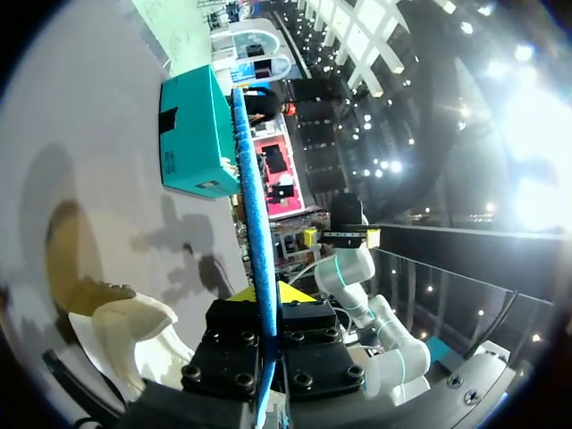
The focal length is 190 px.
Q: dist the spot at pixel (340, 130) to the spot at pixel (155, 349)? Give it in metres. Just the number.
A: 7.53
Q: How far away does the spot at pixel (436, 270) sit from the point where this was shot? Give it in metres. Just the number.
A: 3.67
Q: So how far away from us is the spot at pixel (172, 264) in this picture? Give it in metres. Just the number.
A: 0.32
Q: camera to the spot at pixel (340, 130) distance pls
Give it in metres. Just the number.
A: 6.44
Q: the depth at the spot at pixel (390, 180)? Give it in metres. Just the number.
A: 5.12
